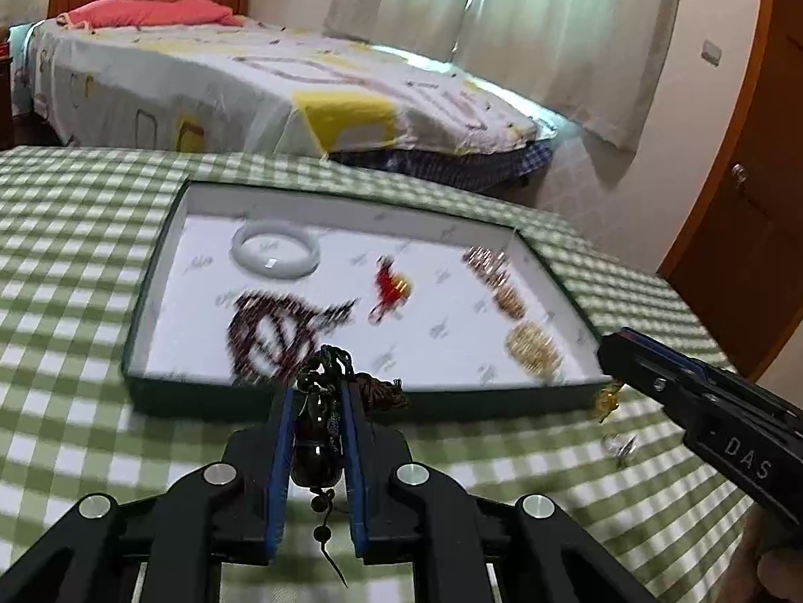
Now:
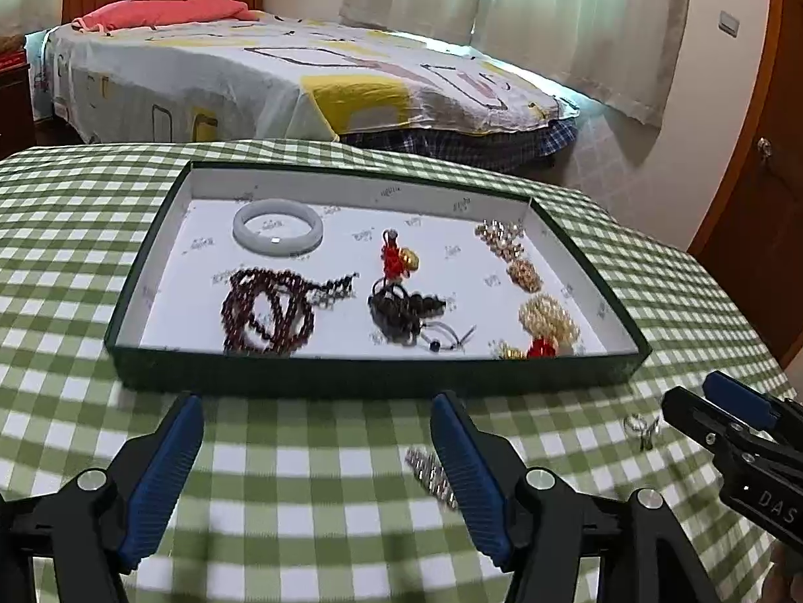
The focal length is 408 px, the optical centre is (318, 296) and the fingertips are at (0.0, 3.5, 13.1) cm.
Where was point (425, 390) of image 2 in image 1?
[423, 416]
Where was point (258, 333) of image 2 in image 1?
[265, 360]
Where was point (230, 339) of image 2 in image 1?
[238, 365]
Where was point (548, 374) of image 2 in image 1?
[534, 399]
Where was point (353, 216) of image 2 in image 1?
[346, 240]
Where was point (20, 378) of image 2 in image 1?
[22, 398]
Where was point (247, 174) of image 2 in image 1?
[244, 194]
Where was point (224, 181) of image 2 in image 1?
[221, 199]
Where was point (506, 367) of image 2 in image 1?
[497, 394]
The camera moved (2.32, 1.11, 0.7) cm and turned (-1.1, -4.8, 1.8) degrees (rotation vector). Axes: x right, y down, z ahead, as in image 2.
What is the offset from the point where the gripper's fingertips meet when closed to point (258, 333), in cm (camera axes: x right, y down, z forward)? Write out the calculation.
In image 1: (265, 360)
Lens distortion: small
Corrected for the turn = (265, 360) rotated by (1.1, 4.8, -1.8) degrees = (301, 353)
Disparity in x = 301 − 258 = 43 px
Pixels from centre = 301 − 318 = -17 px
Depth = (focal length × move right − pixels from centre × move ahead) ÷ disparity = (408 × 2.32 − (-17) × 0.7) ÷ 43 = (946.56 − (-11.9)) ÷ 43 = 958.46 ÷ 43 = 22.3 cm
Right of the camera = (x − centre x) × depth ÷ focal length = (258 − 318) × 22.3 ÷ 408 = -3.3 cm
Down from the camera = (y − centre y) × depth ÷ focal length = (333 − 296) × 22.3 ÷ 408 = 2.0 cm
Offset = (right, down, depth) − fingertips = (-3.3, 2.0, 22.3) − (0.0, 3.5, 13.1) = (-3.3, -1.5, 9.2) cm
Between the fingers? no
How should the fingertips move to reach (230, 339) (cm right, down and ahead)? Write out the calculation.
In image 1: (238, 365)
Lens distortion: small
Corrected for the turn = (238, 365) rotated by (1.1, 4.8, -1.8) degrees = (275, 358)
Disparity in x = 275 − 230 = 45 px
Pixels from centre = 275 − 318 = -43 px
Depth = (focal length × move right − pixels from centre × move ahead) ÷ disparity = (408 × 2.32 − (-43) × 0.7) ÷ 45 = (946.56 − (-30.1)) ÷ 45 = 976.66 ÷ 45 = 21.7 cm
Right of the camera = (x − centre x) × depth ÷ focal length = (230 − 318) × 21.7 ÷ 408 = -4.7 cm
Down from the camera = (y − centre y) × depth ÷ focal length = (339 − 296) × 21.7 ÷ 408 = 2.3 cm
Offset = (right, down, depth) − fingertips = (-4.7, 2.3, 21.7) − (0.0, 3.5, 13.1) = (-4.7, -1.2, 8.6) cm
Between the fingers? no
